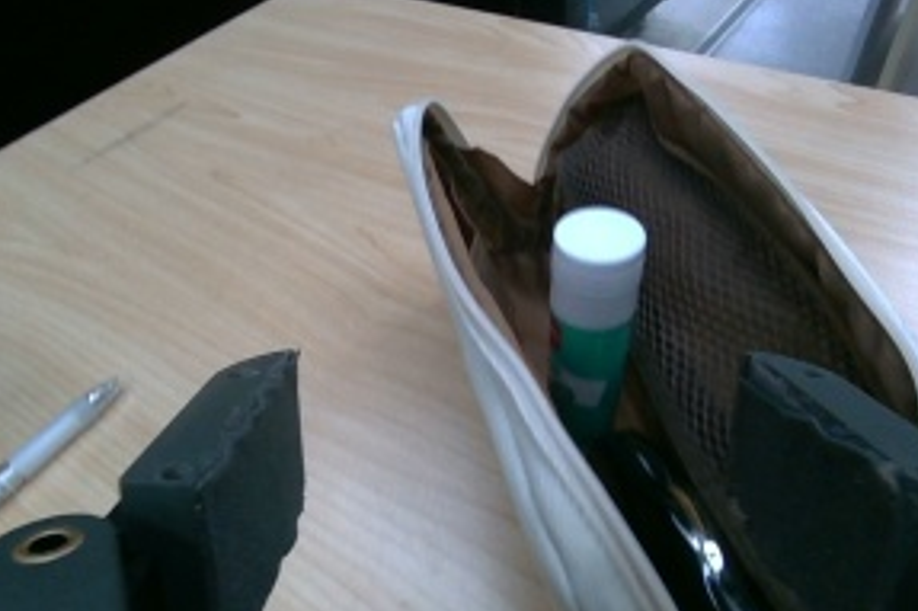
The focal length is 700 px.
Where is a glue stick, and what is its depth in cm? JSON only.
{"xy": [599, 235], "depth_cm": 19.3}
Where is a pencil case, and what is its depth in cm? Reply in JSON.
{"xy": [759, 283], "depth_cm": 19.8}
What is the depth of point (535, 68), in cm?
46.0
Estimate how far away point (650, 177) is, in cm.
23.5
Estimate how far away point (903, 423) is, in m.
0.077
